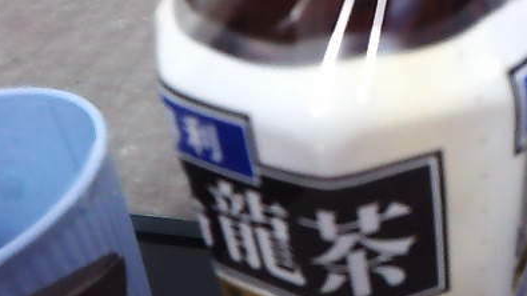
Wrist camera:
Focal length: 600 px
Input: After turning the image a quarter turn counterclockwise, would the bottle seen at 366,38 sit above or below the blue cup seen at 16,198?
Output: above
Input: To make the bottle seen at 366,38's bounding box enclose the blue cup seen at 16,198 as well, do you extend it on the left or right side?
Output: left
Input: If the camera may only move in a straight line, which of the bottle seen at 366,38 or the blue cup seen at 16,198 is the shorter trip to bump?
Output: the bottle
